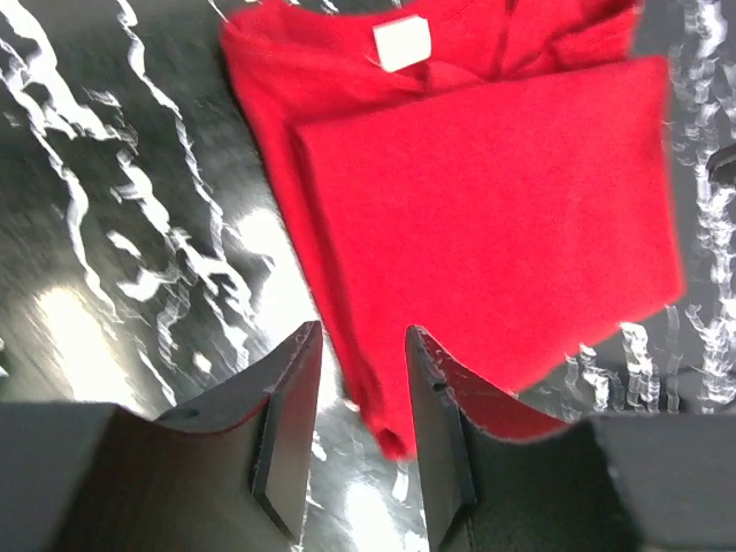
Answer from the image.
Along where the gripper points, the separation between its tips and the red cloth seen at x=481, y=209 is 0.111 meters.
The side offset from the fingertips to the white label seen at x=403, y=40 works out to 0.018 meters to the right.
The white label seen at x=403, y=40 lies ahead of the gripper tips, along the gripper axis, by 0.164 meters.
To line the gripper up with the red cloth seen at x=481, y=209, it needs to move 0.064 meters to the right.
